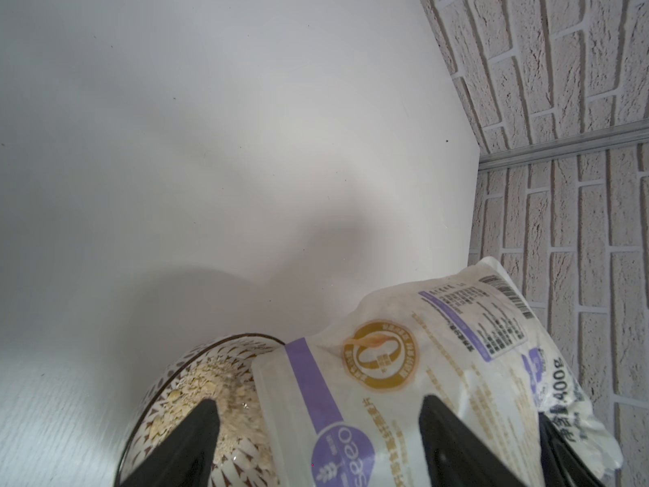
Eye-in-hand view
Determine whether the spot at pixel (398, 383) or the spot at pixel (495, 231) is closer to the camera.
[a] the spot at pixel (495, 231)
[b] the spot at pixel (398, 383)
[b]
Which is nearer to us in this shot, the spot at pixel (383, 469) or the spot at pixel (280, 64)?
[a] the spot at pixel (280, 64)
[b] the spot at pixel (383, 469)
[b]
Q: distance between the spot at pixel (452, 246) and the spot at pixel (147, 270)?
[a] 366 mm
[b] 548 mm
[b]
